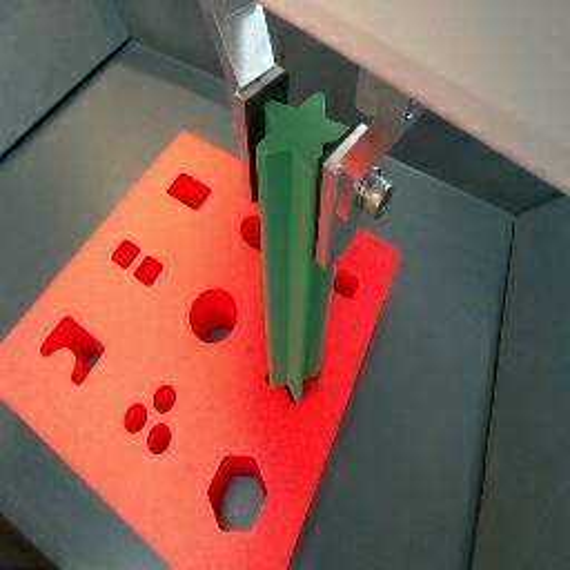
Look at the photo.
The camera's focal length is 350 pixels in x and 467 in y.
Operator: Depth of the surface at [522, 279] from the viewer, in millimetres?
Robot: 319 mm
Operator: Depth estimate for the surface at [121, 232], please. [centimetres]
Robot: 28.7 cm
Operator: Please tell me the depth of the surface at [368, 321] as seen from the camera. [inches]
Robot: 10.2 in
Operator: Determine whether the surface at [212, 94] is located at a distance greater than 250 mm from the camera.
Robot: yep
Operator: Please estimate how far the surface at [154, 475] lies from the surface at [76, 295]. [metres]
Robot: 0.123 m
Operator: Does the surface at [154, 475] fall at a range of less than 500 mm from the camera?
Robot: yep
